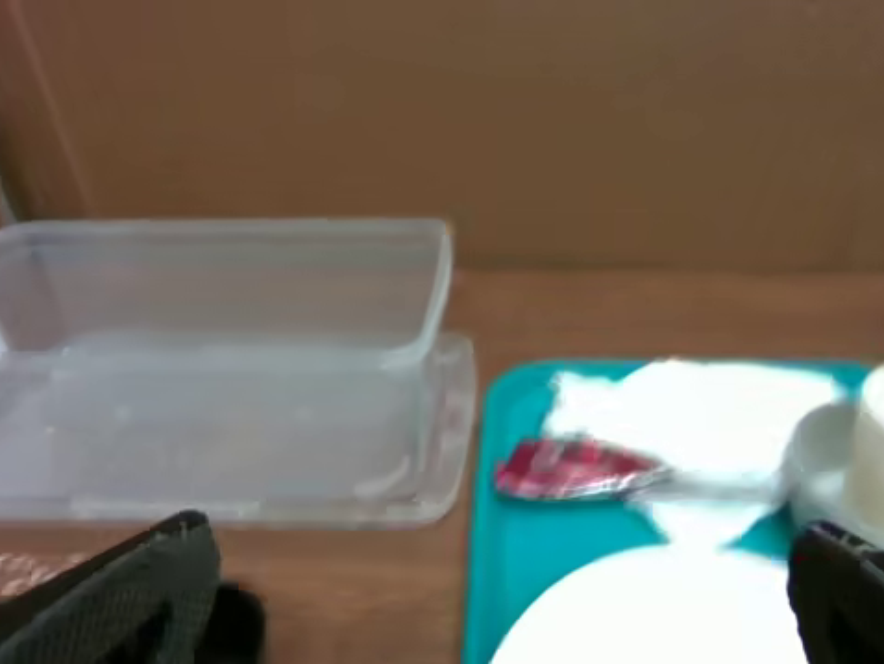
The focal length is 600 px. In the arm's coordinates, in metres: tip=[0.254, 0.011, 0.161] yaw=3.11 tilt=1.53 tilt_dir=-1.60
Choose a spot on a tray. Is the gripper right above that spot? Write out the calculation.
Tray: at (531, 541)
Going straight down, the gripper lands: below the picture
Error right in the picture: about 0.015 m
Error up in the picture: about 0.149 m
Picture right, in the arm's axes = (cos(yaw), sin(yaw)) = (cos(3.11), sin(3.11)) = (-1.000, 0.032)
Picture up, in the arm's axes = (-sin(yaw), cos(yaw)) = (-0.032, -1.000)
Move = error right * picture right + error up * picture up = 0.015 * (-1.000, 0.032) + 0.149 * (-0.032, -1.000) = (-0.020, -0.149) m
New position = tip + move = (0.254, 0.011) + (-0.020, -0.149) = (0.234, -0.138) m
Length of the move = sqrt((-0.020)^2 + (-0.149)^2) = 0.150 m
Lined up (within 0.02 m)? 0.150 >= 0.02, so no
